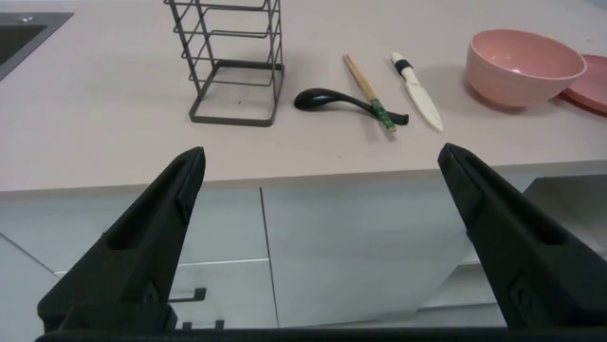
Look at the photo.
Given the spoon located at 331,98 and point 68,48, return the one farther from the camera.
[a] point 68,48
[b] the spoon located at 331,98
a
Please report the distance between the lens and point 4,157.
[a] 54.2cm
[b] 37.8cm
b
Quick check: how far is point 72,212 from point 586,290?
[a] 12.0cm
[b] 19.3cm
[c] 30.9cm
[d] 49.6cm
d
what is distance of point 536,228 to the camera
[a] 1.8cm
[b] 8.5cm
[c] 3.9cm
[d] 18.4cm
b
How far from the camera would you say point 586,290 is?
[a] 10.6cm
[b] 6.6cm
b
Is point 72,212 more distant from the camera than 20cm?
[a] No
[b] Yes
b
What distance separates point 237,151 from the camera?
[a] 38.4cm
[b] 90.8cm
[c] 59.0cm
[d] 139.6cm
a
